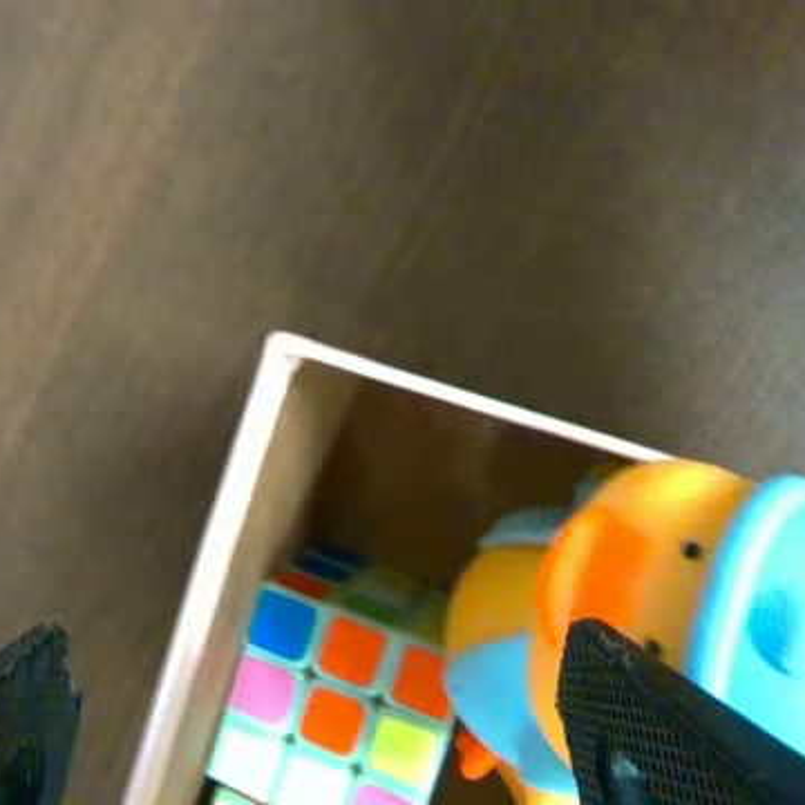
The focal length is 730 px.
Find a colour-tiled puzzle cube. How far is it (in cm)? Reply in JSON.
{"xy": [334, 734], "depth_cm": 18.3}
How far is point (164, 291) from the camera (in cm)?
25.9
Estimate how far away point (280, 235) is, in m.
0.248
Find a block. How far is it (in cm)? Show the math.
Pixel: (264, 696)
Endpoints: (256, 723), (275, 665)
Apparent size = √((275 - 256)² + (723 - 665)²) = 61 px
Physical size ≈ 1.6 cm
Depth = focal length · physical size / apparent size = 730 · 1.6 / 61 = 19.1 cm
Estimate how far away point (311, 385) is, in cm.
16.9
